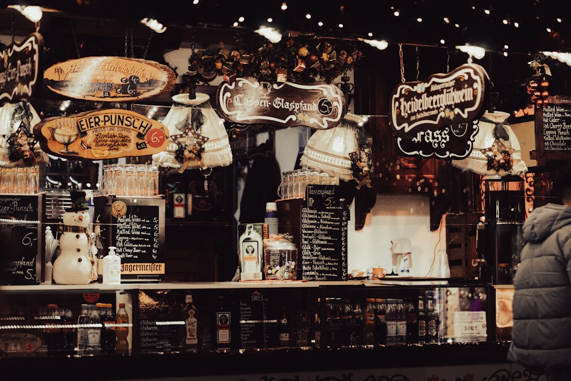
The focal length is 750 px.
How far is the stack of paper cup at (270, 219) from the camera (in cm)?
639.5
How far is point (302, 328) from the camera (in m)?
5.879
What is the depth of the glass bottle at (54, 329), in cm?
527.7
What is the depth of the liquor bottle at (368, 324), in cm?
595.3
